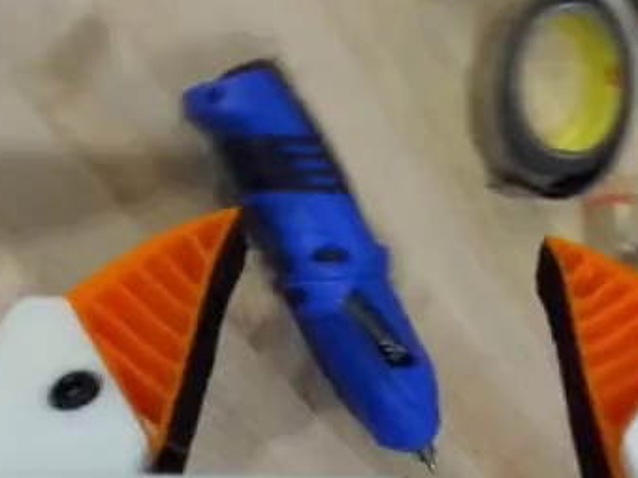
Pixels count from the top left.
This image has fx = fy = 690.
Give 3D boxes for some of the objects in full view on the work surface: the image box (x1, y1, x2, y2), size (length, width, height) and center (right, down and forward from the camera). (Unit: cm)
- blue electric screwdriver: [184, 60, 439, 470]; [19.9, 4.6, 4.3]; [0.2, 1.6, 31.9] cm

